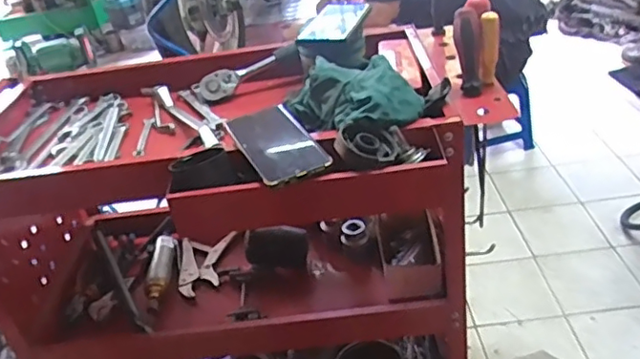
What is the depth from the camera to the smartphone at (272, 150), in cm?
67.5
